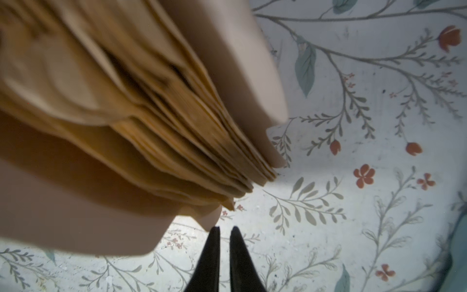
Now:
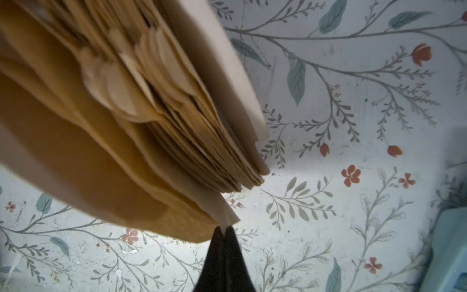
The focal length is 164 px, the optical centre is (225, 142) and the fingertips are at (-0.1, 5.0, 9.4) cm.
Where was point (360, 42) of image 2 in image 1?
[379, 24]
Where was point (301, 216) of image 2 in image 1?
[308, 220]
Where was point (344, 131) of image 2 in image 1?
[358, 126]
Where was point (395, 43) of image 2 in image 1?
[419, 25]
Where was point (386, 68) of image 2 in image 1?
[408, 54]
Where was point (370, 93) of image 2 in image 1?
[388, 83]
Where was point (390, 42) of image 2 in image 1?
[414, 24]
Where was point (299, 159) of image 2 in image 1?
[306, 157]
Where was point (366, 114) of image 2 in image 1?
[383, 108]
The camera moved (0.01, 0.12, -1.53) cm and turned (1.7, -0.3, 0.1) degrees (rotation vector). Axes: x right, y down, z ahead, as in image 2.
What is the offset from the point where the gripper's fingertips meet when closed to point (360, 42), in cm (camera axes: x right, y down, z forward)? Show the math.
Match in image 1: (379, 24)
Lens distortion: small
Without the rotation = (379, 24) rotated by (-1.7, 0.3, -0.1) degrees = (377, 30)
Disparity in x = 377 - 360 = 17 px
Pixels from centre = 377 - 225 = 152 px
Depth = (focal length × move right - pixels from centre × move ahead) / disparity = (164 × 0.01 - 152 × (-1.53)) / 17 = (1.64 - (-232.56)) / 17 = 234.2 / 17 = 13.8 cm
Right of the camera ≈ 11.4 cm
Down from the camera ≈ -7.9 cm
From the fingertips = (right, down, depth) - fingertips = (11.4, -7.9, 13.8) - (-0.1, 5.0, 9.4) = (11.5, -12.9, 4.4) cm
Between the fingers? no
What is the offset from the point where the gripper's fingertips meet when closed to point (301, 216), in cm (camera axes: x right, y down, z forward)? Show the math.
Match in image 1: (308, 220)
Lens distortion: small
Without the rotation = (308, 220) rotated by (-1.7, 0.3, -0.1) degrees = (310, 226)
Disparity in y = 226 - 216 = 10 px
Pixels from centre = 226 - 142 = 84 px
Depth = (focal length × move down - pixels from centre × move ahead) / disparity = (164 × 0.12 - 84 × (-1.53)) / 10 = (19.68 - (-128.52)) / 10 = 148.2 / 10 = 14.8 cm
Right of the camera ≈ 6.9 cm
Down from the camera ≈ 6.3 cm
From the fingertips = (right, down, depth) - fingertips = (6.9, 6.3, 14.8) - (-0.1, 5.0, 9.4) = (7.0, 1.3, 5.4) cm
Between the fingers? no
